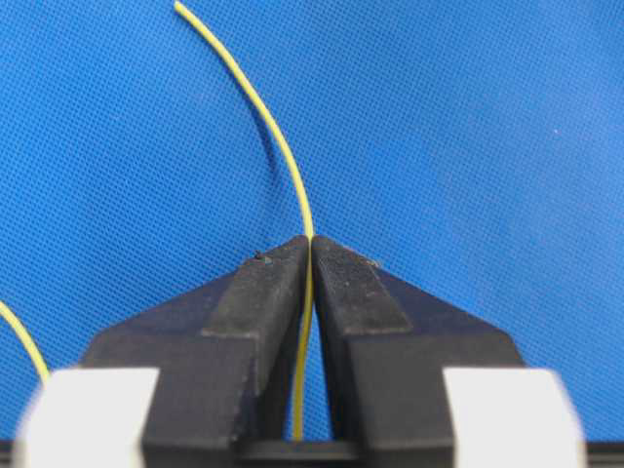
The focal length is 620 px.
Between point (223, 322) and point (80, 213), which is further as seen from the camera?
point (80, 213)

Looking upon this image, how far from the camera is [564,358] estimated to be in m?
0.19

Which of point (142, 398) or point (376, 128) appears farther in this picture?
point (376, 128)

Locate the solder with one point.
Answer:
[290, 166]

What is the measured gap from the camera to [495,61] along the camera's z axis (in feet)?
0.63

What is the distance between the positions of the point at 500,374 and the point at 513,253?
4.92 inches

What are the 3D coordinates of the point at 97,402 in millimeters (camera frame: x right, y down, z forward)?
(-22, 18, 66)

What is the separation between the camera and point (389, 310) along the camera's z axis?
91 millimetres

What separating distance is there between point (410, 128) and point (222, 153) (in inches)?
2.24

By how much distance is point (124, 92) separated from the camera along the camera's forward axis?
0.592 feet

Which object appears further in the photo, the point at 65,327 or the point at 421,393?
the point at 65,327

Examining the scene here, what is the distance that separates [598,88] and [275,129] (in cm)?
10.3

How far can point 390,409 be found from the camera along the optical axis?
0.217 ft

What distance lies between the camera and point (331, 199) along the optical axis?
0.18 m

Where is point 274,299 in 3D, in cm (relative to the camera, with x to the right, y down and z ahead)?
(-0.4, 1.1, 9.9)

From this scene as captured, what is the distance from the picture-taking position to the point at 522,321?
186 millimetres

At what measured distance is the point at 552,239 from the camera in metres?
0.19

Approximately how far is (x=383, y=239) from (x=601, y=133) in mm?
77
